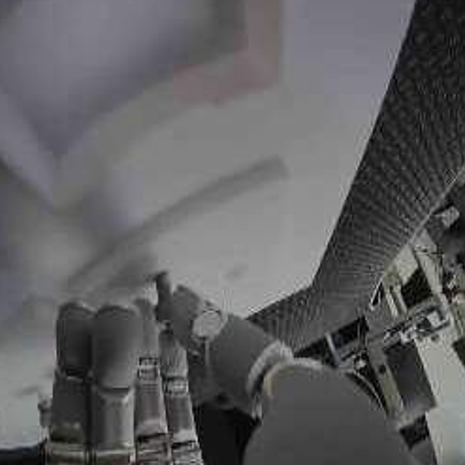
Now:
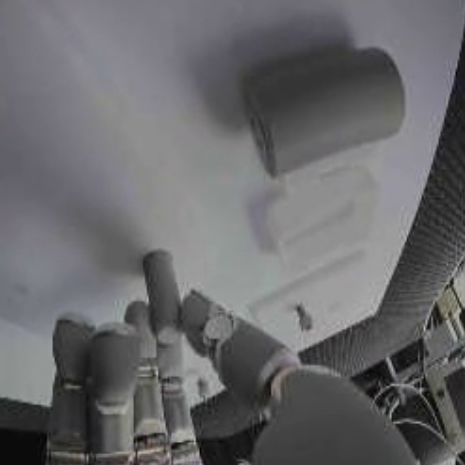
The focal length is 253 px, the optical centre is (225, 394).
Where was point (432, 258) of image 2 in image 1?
[391, 214]
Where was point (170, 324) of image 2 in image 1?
moved
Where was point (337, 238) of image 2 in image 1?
[221, 131]
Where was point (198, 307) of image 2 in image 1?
moved
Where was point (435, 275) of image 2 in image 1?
[392, 240]
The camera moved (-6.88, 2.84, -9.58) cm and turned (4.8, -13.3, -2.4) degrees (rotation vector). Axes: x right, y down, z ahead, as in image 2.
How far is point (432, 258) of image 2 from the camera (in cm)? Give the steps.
Same point in image 1: (391, 214)
Lens distortion: too large to triangulate
Estimated depth ≈ 25.6 cm
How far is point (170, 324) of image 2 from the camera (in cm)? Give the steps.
Same point in image 1: it moved, so can't triangulate
Estimated depth ≈ 11.5 cm
